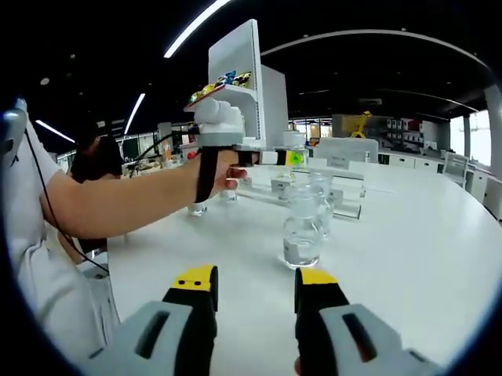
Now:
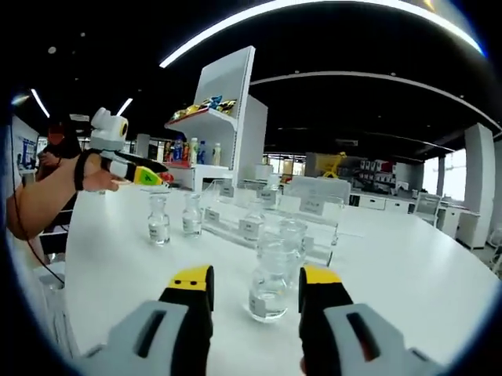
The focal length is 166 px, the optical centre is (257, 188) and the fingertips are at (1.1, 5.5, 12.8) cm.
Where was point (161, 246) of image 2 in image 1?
[200, 215]
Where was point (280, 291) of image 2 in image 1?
[312, 238]
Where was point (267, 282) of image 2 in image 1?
[299, 231]
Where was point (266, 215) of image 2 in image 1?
[296, 174]
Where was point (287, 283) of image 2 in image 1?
[318, 229]
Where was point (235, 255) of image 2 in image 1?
[269, 213]
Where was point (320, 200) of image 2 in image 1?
[345, 154]
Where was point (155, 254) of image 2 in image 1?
[194, 224]
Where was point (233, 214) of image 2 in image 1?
[265, 177]
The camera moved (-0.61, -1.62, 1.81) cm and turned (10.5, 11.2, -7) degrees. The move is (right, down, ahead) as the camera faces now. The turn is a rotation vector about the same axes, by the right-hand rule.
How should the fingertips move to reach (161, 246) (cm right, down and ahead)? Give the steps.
In image 1: (200, 215)
Lens distortion: too large to triangulate
Estimated depth ≈ 26.6 cm
Right of the camera ≈ -18.4 cm
Down from the camera ≈ 11.1 cm
Offset = (right, down, depth) − fingertips = (-18.4, 11.1, 26.6) − (1.1, 5.5, 12.8) = (-19.5, 5.6, 13.8) cm
Between the fingers? no
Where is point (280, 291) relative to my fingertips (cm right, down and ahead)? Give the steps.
In image 1: (312, 238)
Lens distortion: too large to triangulate
Estimated depth ≈ 13.5 cm
Right of the camera ≈ 2.2 cm
Down from the camera ≈ 9.8 cm
Offset = (right, down, depth) − fingertips = (2.2, 9.8, 13.5) − (1.1, 5.5, 12.8) = (1.1, 4.3, 0.7) cm
Between the fingers? no
